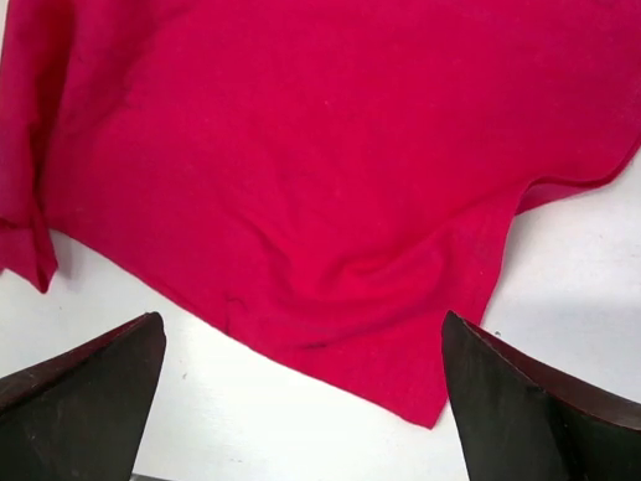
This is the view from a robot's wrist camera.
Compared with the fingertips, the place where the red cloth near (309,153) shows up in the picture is higher.
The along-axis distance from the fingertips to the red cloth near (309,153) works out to 23.0 centimeters.
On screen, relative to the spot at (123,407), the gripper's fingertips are higher.
